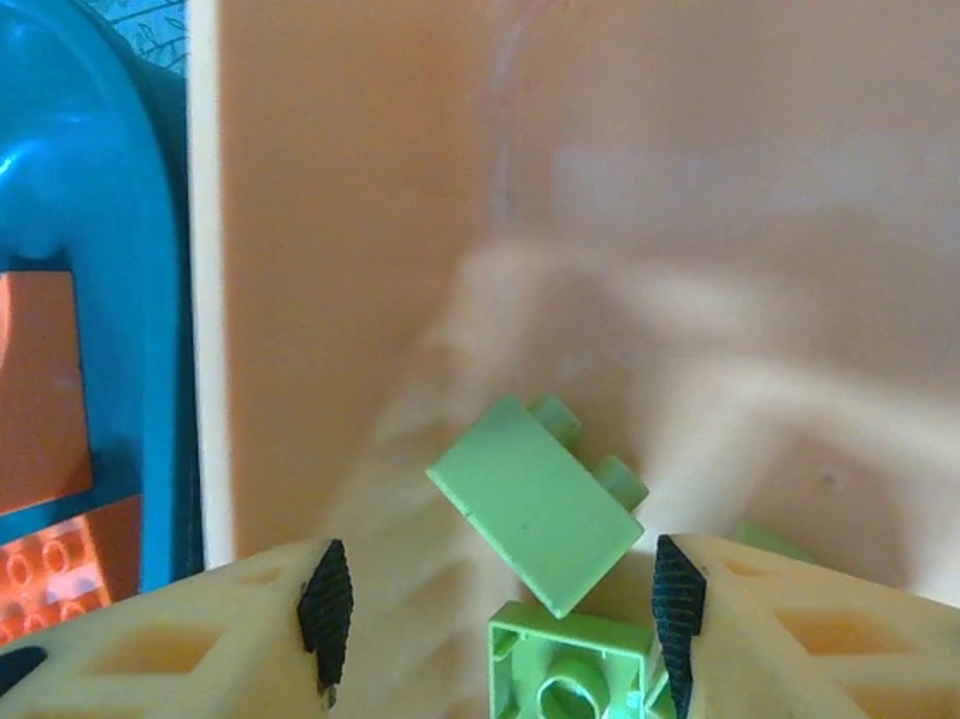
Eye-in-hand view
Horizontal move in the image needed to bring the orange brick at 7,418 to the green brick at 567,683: right.
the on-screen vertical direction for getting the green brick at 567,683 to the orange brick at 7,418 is up
